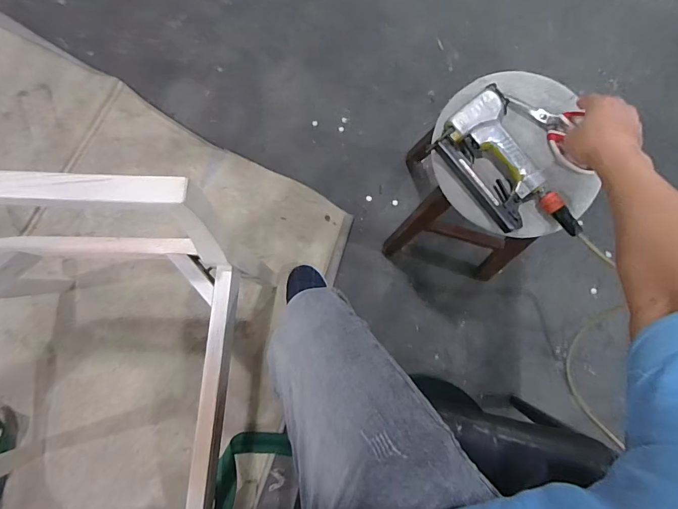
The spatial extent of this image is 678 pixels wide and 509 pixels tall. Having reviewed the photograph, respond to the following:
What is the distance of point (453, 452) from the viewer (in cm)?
46.9

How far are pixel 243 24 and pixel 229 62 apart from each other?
12.4cm

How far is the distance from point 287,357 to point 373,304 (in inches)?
21.14

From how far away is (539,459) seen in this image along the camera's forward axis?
0.552m

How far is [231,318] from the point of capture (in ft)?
2.020

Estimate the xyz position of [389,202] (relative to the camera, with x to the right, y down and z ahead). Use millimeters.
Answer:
(136, -140, 1084)

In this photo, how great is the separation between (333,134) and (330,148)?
0.039m

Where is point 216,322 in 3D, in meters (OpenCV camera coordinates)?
(-0.178, 0.099, 0.591)

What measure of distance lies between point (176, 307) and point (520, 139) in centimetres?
86.8

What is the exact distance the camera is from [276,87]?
1117mm

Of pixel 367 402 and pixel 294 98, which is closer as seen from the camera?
pixel 367 402

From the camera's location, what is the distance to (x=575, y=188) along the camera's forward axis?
2.074 feet

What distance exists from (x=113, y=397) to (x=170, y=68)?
0.872 m

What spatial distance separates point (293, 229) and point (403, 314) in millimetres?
358

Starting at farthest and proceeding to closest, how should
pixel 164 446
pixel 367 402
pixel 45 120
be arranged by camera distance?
pixel 45 120 → pixel 164 446 → pixel 367 402

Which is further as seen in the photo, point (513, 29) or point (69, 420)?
point (513, 29)

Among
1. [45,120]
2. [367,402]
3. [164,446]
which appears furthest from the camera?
[45,120]

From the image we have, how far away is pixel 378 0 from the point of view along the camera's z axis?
3.744 feet

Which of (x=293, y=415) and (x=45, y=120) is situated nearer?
(x=293, y=415)

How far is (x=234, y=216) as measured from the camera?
3.424ft

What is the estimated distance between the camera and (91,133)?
109.5 centimetres

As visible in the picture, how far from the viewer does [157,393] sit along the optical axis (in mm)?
994

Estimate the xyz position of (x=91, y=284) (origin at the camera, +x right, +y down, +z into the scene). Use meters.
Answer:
(-0.622, 0.075, 1.018)
